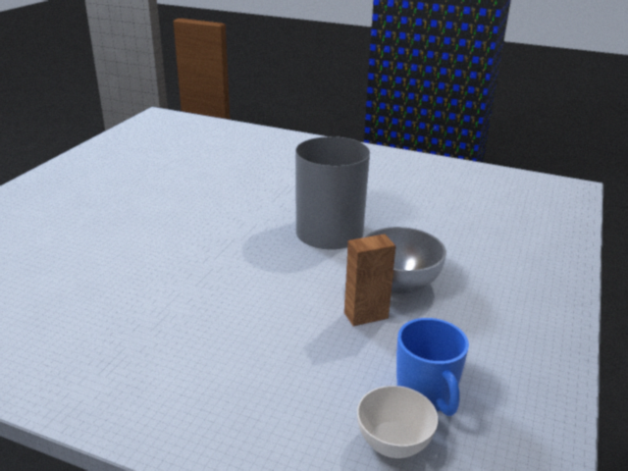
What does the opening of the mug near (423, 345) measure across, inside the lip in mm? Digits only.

71

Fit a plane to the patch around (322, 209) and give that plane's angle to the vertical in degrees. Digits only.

1

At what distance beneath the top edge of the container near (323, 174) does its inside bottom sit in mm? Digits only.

143

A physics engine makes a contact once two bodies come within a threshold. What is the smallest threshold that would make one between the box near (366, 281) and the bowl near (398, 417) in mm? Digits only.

154

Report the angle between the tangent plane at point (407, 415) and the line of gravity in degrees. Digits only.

36

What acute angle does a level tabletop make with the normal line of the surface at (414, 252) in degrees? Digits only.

30

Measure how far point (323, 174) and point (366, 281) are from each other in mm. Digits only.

207

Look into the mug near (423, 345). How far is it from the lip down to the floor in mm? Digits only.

74

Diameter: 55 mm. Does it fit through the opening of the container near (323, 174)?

yes

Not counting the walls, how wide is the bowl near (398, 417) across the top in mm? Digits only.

80

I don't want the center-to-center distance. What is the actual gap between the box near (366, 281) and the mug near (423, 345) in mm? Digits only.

98

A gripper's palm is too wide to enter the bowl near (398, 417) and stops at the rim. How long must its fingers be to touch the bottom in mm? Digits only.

37

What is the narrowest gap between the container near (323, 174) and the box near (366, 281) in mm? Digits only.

155

